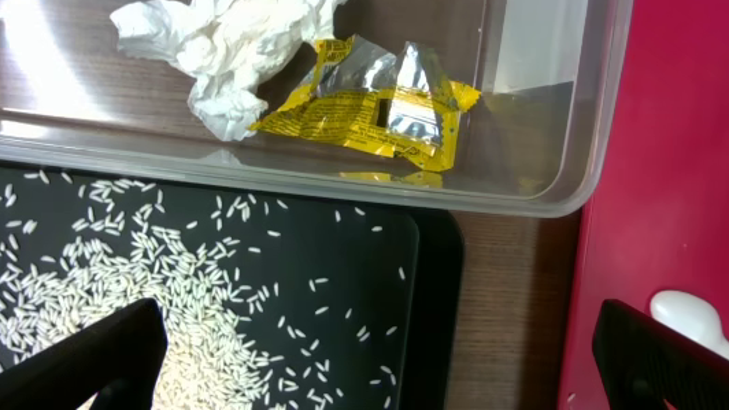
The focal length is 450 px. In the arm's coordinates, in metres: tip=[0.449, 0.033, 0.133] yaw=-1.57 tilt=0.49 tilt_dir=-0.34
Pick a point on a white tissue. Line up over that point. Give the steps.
White tissue: pixel (228, 39)
Going straight down, the gripper lands at: (333, 231)
Error right in the picture ≈ -0.049 m
Error up in the picture ≈ 0.088 m
Picture right, in the arm's axes = (cos(yaw), sin(yaw)) = (cos(-1.57), sin(-1.57)) = (0.001, -1.000)
Picture up, in the arm's axes = (-sin(yaw), cos(yaw)) = (1.000, 0.001)
Move = error right · picture right + error up · picture up = -0.049 · (0.001, -1.000) + 0.088 · (1.000, 0.001) = (0.088, 0.049) m
Target = tip + move = (0.449, 0.033) + (0.088, 0.049) = (0.537, 0.082) m
Distance to move = √(0.088² + 0.049²) = 0.101 m
Lined up before the move (within 0.02 m)? 0.101 ≥ 0.02, so no
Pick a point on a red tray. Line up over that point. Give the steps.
Red tray: pixel (700, 213)
Going straight down, the gripper lands at: (333, 231)
Error right in the picture ≈ 0.232 m
Error up in the picture ≈ 0.006 m
Picture right, in the arm's axes = (cos(yaw), sin(yaw)) = (cos(-1.57), sin(-1.57)) = (0.001, -1.000)
Picture up, in the arm's axes = (-sin(yaw), cos(yaw)) = (1.000, 0.001)
Move = error right · picture right + error up · picture up = 0.232 · (0.001, -1.000) + 0.006 · (1.000, 0.001) = (0.006, -0.232) m
Target = tip + move = (0.449, 0.033) + (0.006, -0.232) = (0.455, -0.199) m
Distance to move = √(0.006² + (-0.232)²) = 0.232 m
Lined up before the move (within 0.02 m)? 0.232 ≥ 0.02, so no
